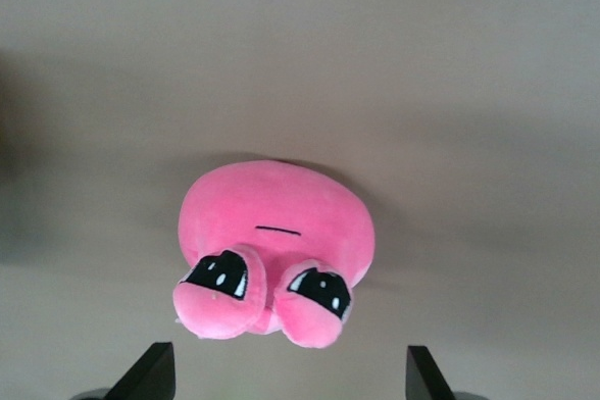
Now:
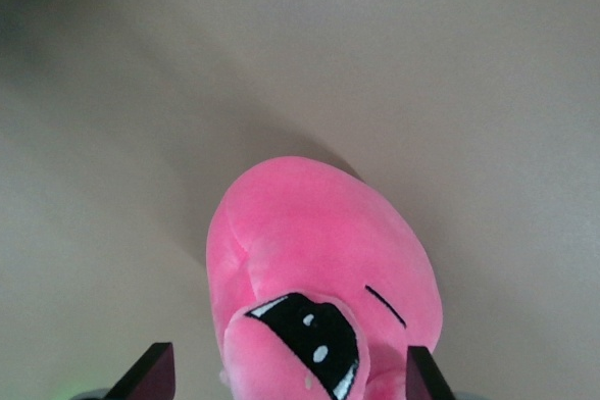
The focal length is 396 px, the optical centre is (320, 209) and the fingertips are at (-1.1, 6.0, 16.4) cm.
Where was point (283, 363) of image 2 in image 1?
[198, 294]
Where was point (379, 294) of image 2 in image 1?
[266, 226]
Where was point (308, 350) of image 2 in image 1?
[213, 281]
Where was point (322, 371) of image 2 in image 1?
[224, 287]
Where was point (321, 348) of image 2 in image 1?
[221, 276]
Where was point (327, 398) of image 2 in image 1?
[229, 298]
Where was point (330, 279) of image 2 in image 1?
[231, 236]
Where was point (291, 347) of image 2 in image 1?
[201, 285]
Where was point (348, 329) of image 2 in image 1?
[236, 257]
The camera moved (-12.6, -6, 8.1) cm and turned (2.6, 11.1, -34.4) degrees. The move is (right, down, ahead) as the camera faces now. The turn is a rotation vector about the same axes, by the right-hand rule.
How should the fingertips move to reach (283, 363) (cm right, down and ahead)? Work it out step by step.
Match in image 1: (198, 294)
Lens distortion: small
Corrected for the turn = (198, 294) rotated by (-2.6, -11.1, 34.4) degrees = (75, 204)
Shift in x = 75 - 283 = -208 px
Pixels from centre = 75 - 320 = -245 px
Depth = (focal length * move right - pixels from centre * move ahead) / shift = (396 * (-12.6) - (-245) * 8.1) / (-208) = (-4989.6 - (-1984.5)) / (-208) = -3005.1 / (-208) = 14.4 cm
Right of the camera = (x - centre x) * depth / focal length = (283 - 320) * 14.4 / 396 = -1.3 cm
Down from the camera = (y - centre y) * depth / focal length = (363 - 209) * 14.4 / 396 = 5.6 cm
From the fingertips = (right, down, depth) - fingertips = (-1.3, 5.6, 14.4) - (-1.1, 6.0, 16.4) = (-0.2, -0.4, -2.0) cm
Between the fingers? yes
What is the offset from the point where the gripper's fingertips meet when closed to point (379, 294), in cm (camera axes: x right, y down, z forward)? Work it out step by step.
Match in image 1: (266, 226)
Lens distortion: small
Corrected for the turn = (266, 226) rotated by (-2.6, -11.1, 34.4) degrees = (184, 186)
Shift in x = 184 - 379 = -195 px
Pixels from centre = 184 - 320 = -136 px
Depth = (focal length * move right - pixels from centre * move ahead) / shift = (396 * (-12.6) - (-136) * 8.1) / (-195) = (-4989.6 - (-1101.6)) / (-195) = -3888 / (-195) = 19.9 cm
Right of the camera = (x - centre x) * depth / focal length = (379 - 320) * 19.9 / 396 = 3.0 cm
Down from the camera = (y - centre y) * depth / focal length = (294 - 209) * 19.9 / 396 = 4.3 cm
From the fingertips = (right, down, depth) - fingertips = (3.0, 4.3, 19.9) - (-1.1, 6.0, 16.4) = (4.1, -1.7, 3.5) cm
Between the fingers? no
